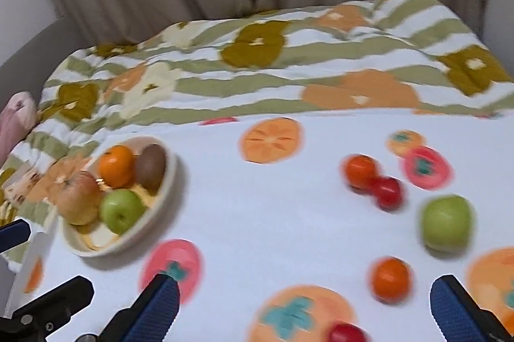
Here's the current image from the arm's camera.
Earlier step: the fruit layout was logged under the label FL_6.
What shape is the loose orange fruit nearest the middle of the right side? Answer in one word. Round
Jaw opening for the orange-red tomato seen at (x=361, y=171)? That'd be about 3.7 centimetres.
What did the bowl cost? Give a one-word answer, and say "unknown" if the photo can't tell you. Unknown
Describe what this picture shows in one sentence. A gripper's view of a bed with patterned covers, where a bowl of fruit sits on the left and several loose red, orange and green fruits lie on the right.
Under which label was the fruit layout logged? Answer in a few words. Label FL_6
